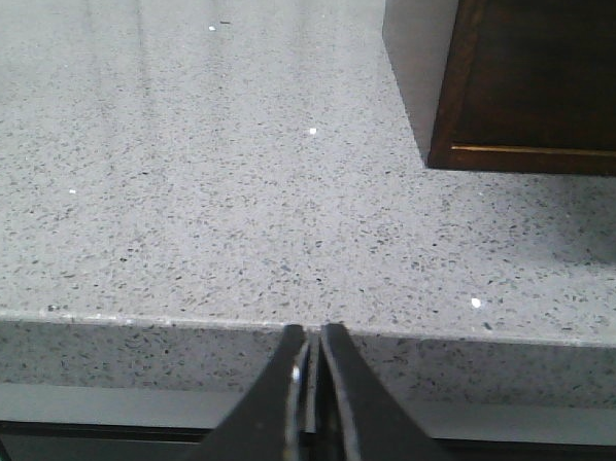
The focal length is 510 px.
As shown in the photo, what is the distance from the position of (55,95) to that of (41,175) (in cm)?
10.8

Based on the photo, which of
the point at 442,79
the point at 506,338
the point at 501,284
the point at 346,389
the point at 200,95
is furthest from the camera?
the point at 200,95

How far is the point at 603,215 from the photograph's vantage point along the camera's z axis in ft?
0.796

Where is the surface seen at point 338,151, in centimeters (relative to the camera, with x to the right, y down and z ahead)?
(1.7, -4.5, 28.8)

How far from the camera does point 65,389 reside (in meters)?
0.209

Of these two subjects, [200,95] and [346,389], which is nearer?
[346,389]

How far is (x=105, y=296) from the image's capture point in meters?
0.193

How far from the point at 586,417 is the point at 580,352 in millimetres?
40

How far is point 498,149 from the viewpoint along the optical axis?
0.265 meters

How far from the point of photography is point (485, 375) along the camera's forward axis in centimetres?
19.0

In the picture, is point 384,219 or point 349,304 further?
point 384,219

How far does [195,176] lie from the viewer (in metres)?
0.263

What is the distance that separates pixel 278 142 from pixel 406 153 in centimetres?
7.4

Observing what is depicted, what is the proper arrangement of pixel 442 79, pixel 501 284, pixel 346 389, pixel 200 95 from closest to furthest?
pixel 346 389 → pixel 501 284 → pixel 442 79 → pixel 200 95

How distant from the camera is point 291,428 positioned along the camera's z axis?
7.4cm

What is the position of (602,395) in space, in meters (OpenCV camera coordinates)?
(0.111, 0.062, 0.194)

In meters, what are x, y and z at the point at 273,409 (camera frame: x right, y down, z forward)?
(-0.005, 0.027, 0.079)

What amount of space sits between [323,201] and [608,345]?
0.131m

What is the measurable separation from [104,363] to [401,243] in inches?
5.06

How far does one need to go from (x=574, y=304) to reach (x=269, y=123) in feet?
0.652

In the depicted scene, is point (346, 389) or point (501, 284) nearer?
point (346, 389)

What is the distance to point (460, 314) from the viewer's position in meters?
0.189

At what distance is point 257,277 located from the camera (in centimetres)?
20.3
